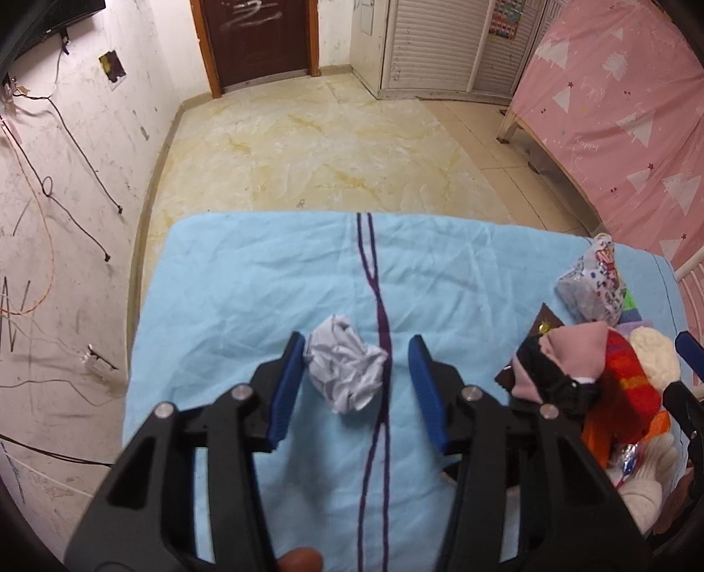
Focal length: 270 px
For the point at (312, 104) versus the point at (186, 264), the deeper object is the point at (312, 104).
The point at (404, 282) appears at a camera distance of 0.147 m.
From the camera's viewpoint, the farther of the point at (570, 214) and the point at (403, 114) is the point at (403, 114).
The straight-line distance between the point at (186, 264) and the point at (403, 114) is 1.765 m.
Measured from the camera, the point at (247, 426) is 0.067 m away.
